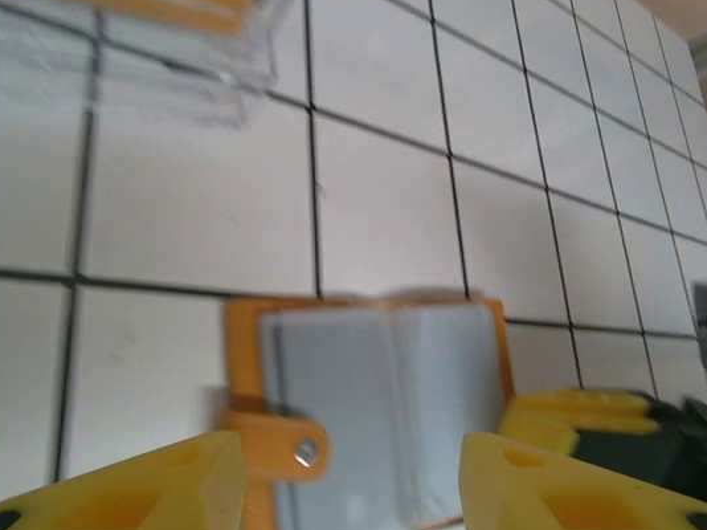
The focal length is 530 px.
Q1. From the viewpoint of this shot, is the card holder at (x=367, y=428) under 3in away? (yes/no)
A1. no

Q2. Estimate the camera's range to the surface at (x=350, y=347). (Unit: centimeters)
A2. 22.2cm

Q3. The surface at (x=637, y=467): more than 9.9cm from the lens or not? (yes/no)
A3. yes

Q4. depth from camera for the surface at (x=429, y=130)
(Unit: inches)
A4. 12.4in

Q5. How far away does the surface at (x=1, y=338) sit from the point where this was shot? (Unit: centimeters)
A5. 16.0cm

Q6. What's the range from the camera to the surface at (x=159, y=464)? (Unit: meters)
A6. 0.077m

